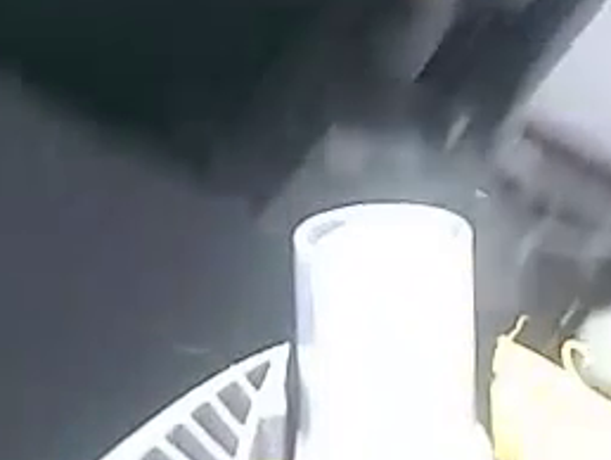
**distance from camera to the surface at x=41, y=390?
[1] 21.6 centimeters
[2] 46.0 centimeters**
2

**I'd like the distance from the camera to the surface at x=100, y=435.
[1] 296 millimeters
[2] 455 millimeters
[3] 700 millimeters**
2

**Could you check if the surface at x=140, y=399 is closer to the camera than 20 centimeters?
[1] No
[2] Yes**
1

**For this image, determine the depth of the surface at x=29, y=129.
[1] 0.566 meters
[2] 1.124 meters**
1

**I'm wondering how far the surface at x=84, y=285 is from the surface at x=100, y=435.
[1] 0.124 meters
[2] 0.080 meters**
2

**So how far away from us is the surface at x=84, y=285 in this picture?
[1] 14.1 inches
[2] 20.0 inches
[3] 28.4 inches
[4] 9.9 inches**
2

